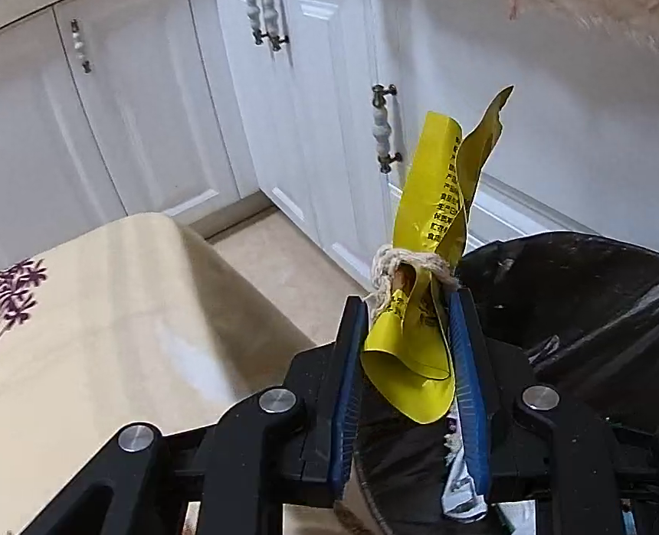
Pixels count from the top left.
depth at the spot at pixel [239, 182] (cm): 121.8
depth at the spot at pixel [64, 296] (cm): 25.2
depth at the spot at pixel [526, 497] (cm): 6.8
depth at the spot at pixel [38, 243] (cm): 97.8
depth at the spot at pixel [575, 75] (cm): 30.2
